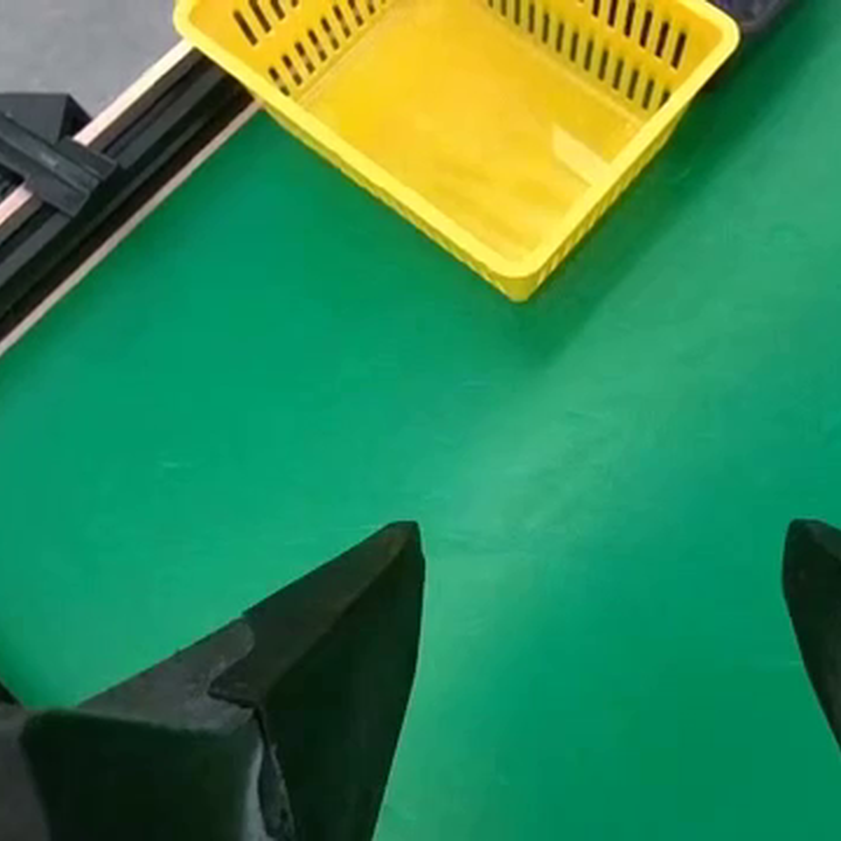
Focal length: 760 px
Q: left or right to line up w/ the yellow slatted plastic bin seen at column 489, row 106?
A: left
Q: Does the TCP fall short of the yellow slatted plastic bin after 5 in along its heading?
A: Yes
